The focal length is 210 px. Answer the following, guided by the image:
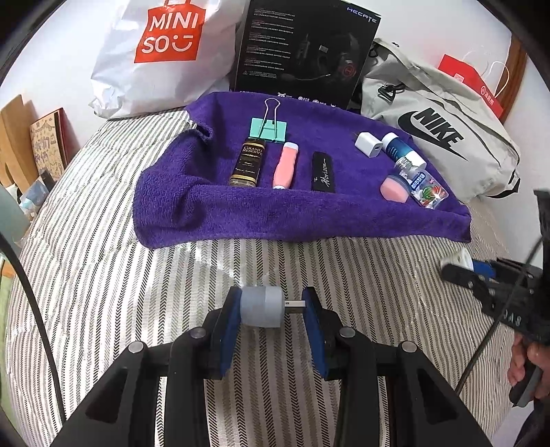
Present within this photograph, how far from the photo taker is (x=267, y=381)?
0.102 metres

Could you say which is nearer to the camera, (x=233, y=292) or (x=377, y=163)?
(x=233, y=292)

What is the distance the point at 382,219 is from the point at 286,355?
5.03 inches

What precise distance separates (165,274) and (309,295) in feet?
0.307

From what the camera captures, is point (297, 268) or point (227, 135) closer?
point (297, 268)

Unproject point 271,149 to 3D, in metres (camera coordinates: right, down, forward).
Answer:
(-0.001, -0.098, 0.218)

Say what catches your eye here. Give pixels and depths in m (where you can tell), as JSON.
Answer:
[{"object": "grey USB adapter", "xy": [263, 307], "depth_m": 0.104}, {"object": "black case", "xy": [323, 172], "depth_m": 0.192}, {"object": "grey Nike bag", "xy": [440, 131]}, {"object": "dark bottle", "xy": [248, 163], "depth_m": 0.182}, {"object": "black headset box", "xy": [303, 48]}, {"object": "bedding", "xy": [138, 292], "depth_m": 0.116}]

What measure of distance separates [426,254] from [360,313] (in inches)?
4.64

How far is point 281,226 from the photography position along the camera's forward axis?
0.149m

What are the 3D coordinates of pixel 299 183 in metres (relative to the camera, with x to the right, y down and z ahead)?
(0.026, -0.051, 0.189)

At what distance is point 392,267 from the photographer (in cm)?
16.4

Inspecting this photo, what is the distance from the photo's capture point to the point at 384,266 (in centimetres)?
16.3

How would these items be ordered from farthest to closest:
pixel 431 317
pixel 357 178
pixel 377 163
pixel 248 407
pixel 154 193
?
pixel 377 163 → pixel 357 178 → pixel 431 317 → pixel 154 193 → pixel 248 407

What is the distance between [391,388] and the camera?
57 mm

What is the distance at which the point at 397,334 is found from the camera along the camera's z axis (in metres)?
0.129

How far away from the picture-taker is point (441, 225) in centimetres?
17.9

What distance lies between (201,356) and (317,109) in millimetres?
319

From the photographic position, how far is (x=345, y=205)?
0.144m
